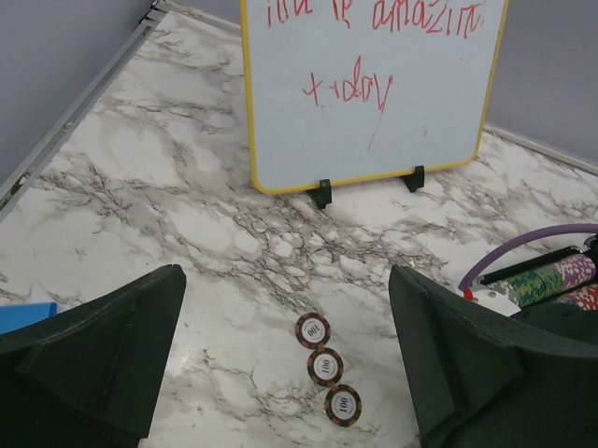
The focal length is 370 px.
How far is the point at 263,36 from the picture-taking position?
1.224ft

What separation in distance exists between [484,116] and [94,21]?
563mm

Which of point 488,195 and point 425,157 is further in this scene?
point 488,195

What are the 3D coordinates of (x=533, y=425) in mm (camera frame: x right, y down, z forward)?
(40, 34, 62)

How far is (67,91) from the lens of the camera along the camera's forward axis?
0.489m

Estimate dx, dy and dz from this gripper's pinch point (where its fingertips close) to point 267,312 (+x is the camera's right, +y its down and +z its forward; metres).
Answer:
(-0.031, 0.074, 0.257)

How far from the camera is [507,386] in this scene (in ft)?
0.215

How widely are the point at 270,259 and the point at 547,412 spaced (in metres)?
0.386

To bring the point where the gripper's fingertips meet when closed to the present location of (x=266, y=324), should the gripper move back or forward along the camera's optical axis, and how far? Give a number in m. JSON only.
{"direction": "forward", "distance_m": 0.250}

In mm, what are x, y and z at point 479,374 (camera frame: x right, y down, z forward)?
(37, 30, 76)

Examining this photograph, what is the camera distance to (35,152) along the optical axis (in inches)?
17.49

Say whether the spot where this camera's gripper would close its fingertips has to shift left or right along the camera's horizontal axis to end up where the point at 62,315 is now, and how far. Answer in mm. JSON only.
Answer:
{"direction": "left", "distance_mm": 54}

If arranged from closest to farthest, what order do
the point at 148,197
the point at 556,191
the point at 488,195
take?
the point at 148,197, the point at 488,195, the point at 556,191

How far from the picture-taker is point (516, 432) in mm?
67

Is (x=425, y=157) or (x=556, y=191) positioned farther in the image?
(x=556, y=191)

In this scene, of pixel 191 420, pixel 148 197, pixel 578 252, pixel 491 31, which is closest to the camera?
pixel 191 420

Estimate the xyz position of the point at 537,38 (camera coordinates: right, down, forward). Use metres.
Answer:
(0.342, -0.276, 0.525)

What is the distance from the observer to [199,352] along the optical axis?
37.0cm

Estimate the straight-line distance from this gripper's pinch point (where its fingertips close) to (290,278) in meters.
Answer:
0.284

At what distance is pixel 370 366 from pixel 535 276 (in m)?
0.246

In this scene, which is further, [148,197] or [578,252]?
[578,252]

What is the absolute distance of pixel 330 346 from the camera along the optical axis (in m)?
0.405

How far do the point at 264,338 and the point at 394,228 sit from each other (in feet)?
0.756

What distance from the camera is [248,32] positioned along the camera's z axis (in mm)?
366

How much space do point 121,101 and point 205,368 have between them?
1.194 feet

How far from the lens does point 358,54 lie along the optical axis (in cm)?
41.9

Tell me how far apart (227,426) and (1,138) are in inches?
15.78
